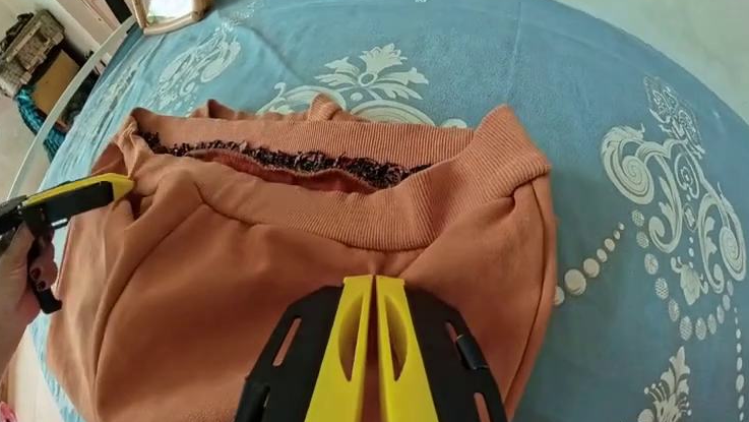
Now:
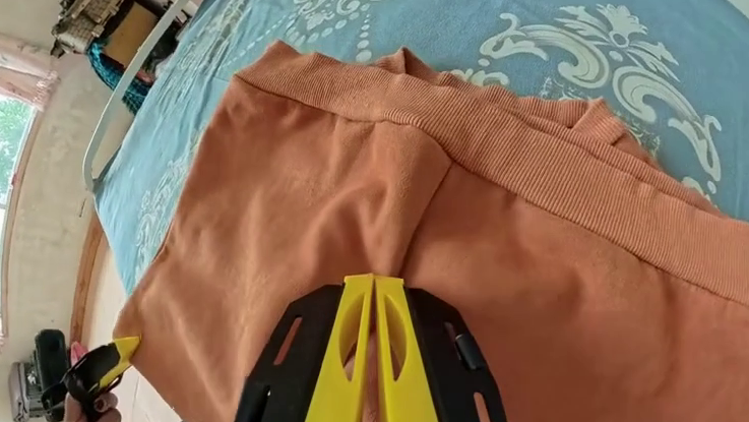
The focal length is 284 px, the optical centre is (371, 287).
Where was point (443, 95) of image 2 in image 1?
[193, 170]
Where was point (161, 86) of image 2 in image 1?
[66, 149]
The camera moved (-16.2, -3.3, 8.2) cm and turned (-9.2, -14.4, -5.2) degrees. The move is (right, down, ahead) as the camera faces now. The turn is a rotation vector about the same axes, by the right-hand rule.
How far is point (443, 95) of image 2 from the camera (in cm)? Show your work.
In image 1: (193, 170)
Lens distortion: too large to triangulate
Depth by eye ≈ 18.3 cm
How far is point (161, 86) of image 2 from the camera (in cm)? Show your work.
In image 1: (66, 149)
Lens distortion: too large to triangulate
Depth by eye ≈ 53.6 cm
